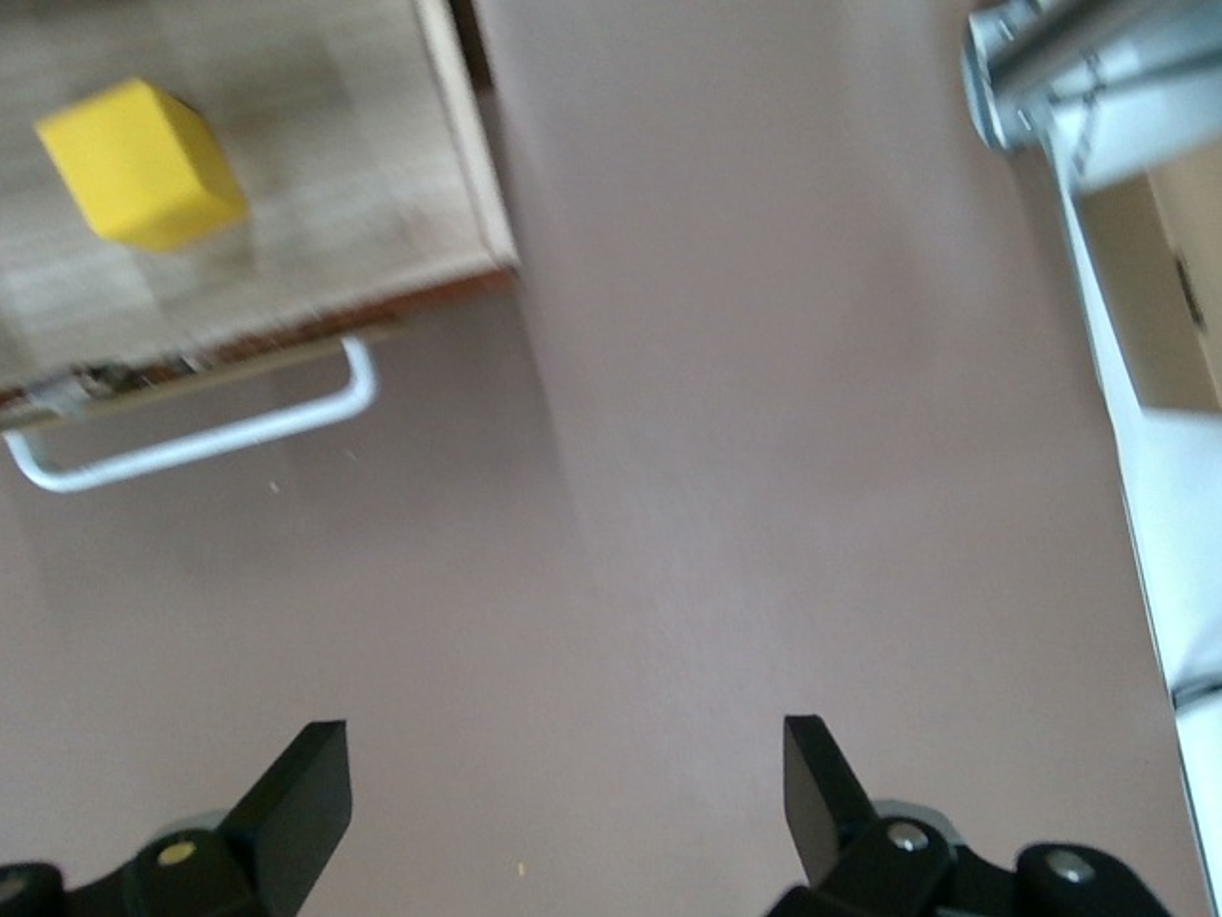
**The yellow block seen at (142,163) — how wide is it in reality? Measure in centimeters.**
~6.5 centimeters.

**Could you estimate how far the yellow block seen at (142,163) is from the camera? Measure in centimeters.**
~30.2 centimeters.

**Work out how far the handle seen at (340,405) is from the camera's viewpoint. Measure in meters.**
~0.347 meters.

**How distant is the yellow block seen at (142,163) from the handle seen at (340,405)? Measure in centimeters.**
~12.6 centimeters.

